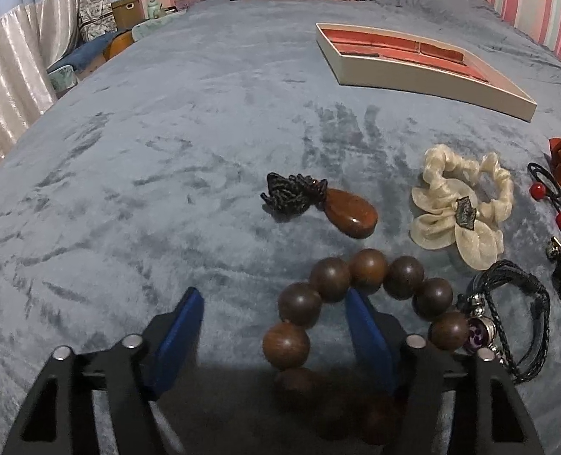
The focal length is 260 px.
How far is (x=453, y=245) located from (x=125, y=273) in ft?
0.62

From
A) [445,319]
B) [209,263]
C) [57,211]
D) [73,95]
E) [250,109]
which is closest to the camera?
[445,319]

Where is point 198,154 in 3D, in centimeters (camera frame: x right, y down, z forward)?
(-6.2, -5.5, 18.5)

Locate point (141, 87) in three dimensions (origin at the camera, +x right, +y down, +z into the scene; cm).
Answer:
(-18.8, -19.0, 28.3)

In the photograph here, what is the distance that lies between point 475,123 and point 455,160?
132 mm

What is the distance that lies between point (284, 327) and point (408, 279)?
0.204ft

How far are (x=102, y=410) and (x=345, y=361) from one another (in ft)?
0.39

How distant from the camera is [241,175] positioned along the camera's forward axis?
171mm

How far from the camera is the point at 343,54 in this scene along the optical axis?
331mm

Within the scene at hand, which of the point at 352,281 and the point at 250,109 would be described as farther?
the point at 250,109

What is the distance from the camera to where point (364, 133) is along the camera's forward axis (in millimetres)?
195

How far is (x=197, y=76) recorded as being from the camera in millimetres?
285

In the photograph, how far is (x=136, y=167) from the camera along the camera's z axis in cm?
17.9

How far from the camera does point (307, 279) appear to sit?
128 millimetres

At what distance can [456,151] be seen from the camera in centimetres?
17.8

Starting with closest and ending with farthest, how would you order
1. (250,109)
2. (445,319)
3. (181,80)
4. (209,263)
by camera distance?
(445,319) → (209,263) → (250,109) → (181,80)

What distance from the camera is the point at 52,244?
0.14m

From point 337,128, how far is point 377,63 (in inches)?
4.46

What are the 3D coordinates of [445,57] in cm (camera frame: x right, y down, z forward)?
(34.7, -34.9, 37.8)

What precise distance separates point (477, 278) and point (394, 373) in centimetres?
9.0

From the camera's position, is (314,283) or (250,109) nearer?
(314,283)

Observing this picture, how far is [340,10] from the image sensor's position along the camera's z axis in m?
0.67
